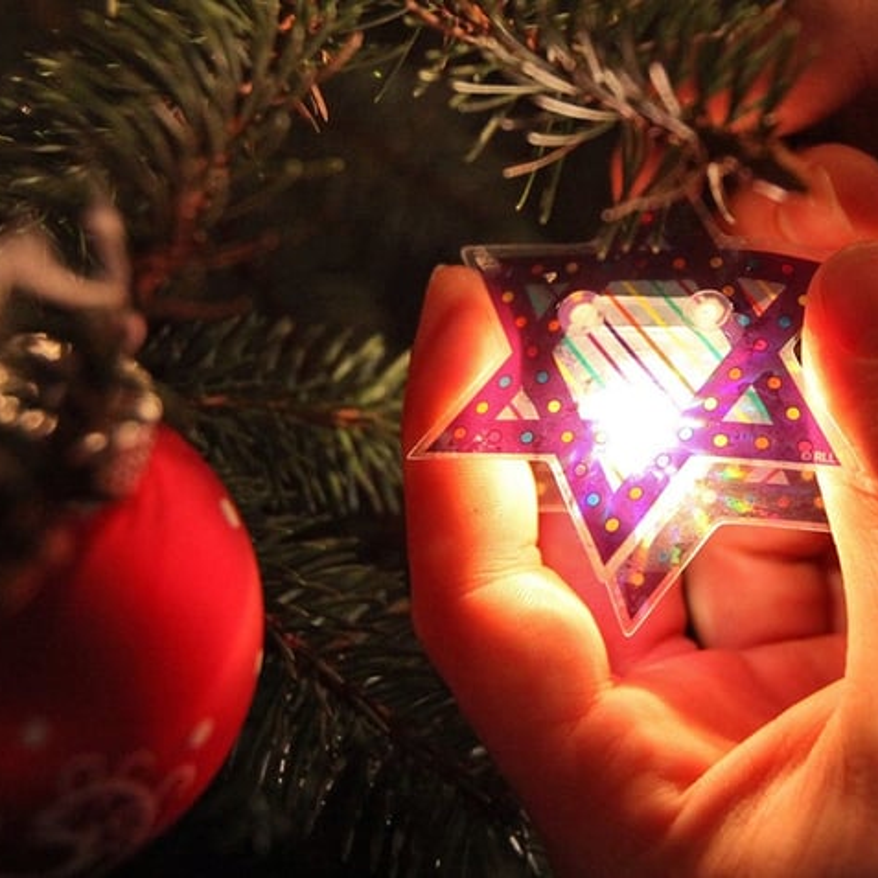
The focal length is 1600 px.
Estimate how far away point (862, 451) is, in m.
0.203
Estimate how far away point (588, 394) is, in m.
0.222
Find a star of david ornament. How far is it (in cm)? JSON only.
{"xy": [650, 400], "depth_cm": 22.0}
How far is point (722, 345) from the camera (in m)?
0.219
